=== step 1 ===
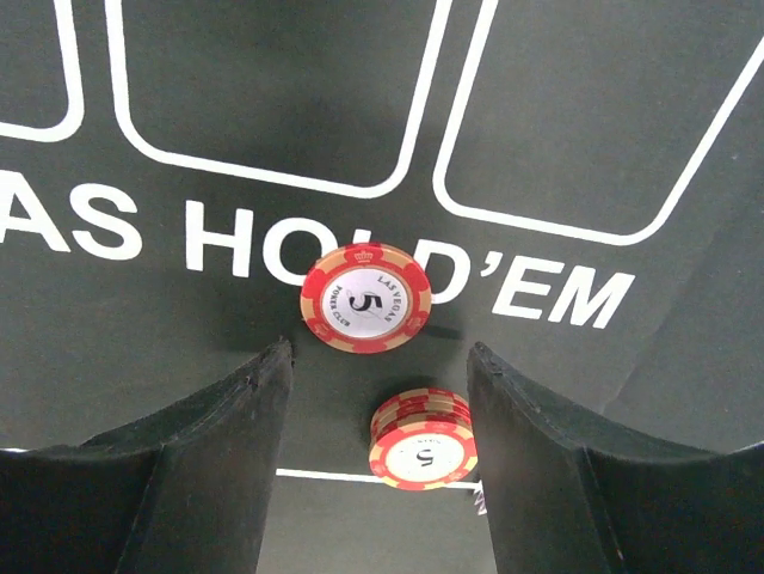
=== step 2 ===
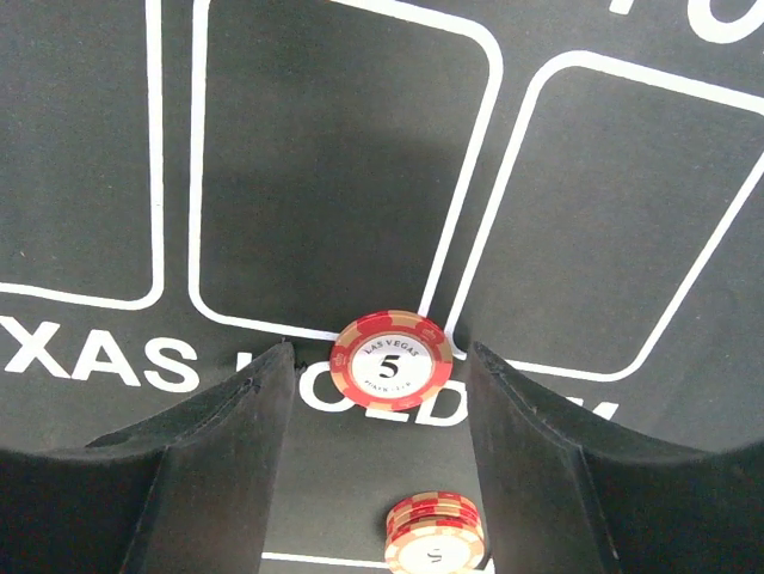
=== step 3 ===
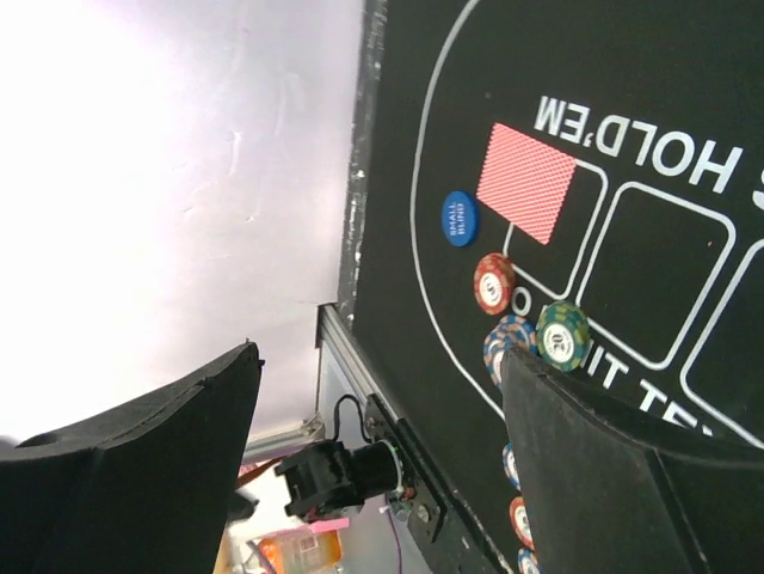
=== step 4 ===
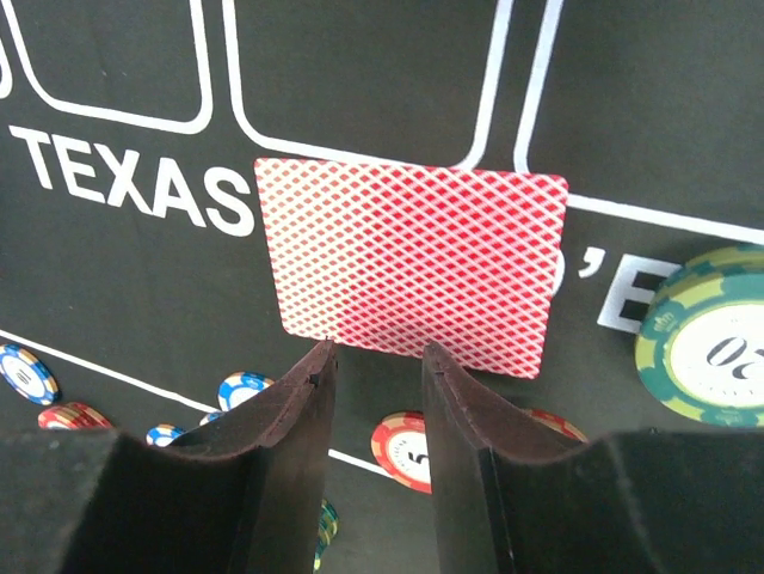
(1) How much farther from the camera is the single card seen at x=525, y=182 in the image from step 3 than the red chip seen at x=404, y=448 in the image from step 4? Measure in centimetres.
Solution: 17.1 centimetres.
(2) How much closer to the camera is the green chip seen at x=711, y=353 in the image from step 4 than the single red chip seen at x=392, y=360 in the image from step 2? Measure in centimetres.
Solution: 5.2 centimetres.
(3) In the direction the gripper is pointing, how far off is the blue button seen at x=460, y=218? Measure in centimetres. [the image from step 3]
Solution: 23.8 centimetres.
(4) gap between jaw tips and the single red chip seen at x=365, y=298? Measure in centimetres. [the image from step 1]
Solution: 1.9 centimetres.
